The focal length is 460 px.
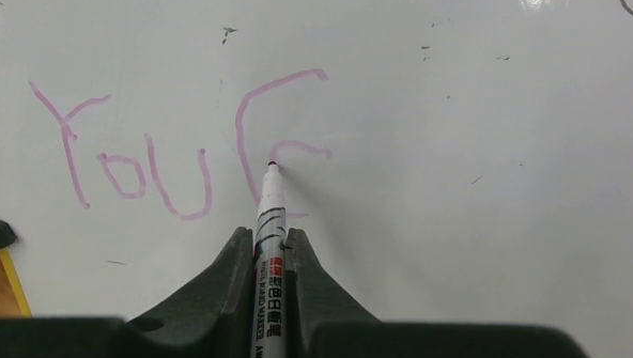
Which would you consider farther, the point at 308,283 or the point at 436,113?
the point at 436,113

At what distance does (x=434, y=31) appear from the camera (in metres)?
0.16

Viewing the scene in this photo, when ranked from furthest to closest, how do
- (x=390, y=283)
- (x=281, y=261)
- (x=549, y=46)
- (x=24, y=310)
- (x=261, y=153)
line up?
1. (x=24, y=310)
2. (x=390, y=283)
3. (x=261, y=153)
4. (x=549, y=46)
5. (x=281, y=261)

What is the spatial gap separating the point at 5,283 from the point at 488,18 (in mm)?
391

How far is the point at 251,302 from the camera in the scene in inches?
4.35

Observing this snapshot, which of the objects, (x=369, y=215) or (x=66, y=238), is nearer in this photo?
(x=369, y=215)

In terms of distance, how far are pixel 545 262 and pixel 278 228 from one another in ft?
0.42

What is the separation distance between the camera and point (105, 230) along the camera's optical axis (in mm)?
224

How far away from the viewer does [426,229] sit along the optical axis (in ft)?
0.66

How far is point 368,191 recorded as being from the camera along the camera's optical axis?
0.20m

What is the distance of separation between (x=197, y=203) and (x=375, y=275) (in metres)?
0.09

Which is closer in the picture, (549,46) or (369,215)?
(549,46)

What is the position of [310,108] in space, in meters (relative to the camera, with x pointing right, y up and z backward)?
(-0.003, 0.028, -0.181)

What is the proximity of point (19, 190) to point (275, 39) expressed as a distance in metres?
0.15

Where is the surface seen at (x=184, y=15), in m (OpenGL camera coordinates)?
(-0.050, 0.061, -0.169)

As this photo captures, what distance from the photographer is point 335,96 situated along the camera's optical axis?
177 millimetres

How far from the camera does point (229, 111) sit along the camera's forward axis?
18.6 cm

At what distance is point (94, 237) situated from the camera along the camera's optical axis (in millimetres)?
227

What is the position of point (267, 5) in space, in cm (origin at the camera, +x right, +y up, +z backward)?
(-1.8, 6.2, -16.4)

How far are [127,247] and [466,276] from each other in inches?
6.47

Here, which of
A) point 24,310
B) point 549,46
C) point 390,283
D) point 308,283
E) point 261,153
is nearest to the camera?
point 308,283

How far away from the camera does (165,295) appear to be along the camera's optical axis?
0.790 feet

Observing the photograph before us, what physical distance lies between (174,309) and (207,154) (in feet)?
0.40
